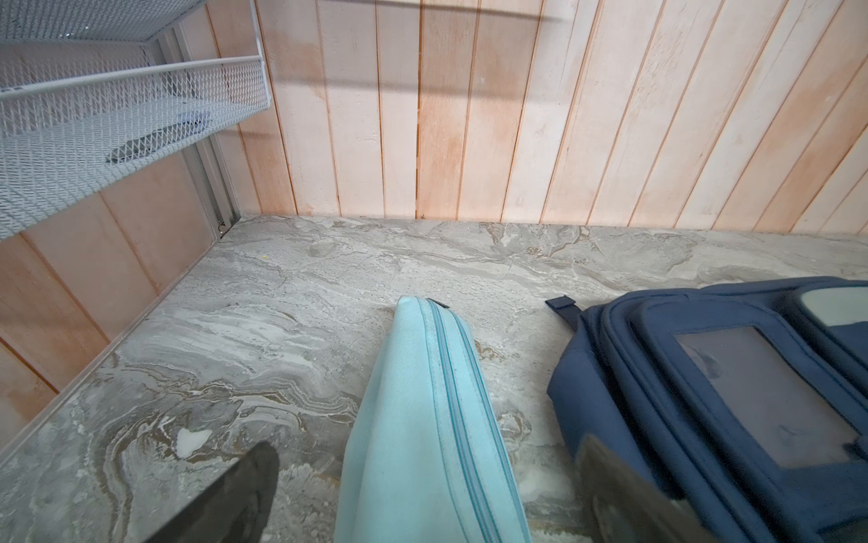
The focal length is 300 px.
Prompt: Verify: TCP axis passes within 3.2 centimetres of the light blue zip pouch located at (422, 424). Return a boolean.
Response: False

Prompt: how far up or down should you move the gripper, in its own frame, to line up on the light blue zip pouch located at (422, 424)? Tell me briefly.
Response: Move 4.7 centimetres down.

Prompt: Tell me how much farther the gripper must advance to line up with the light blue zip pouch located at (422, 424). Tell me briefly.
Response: 4.9 centimetres from the fingertips.

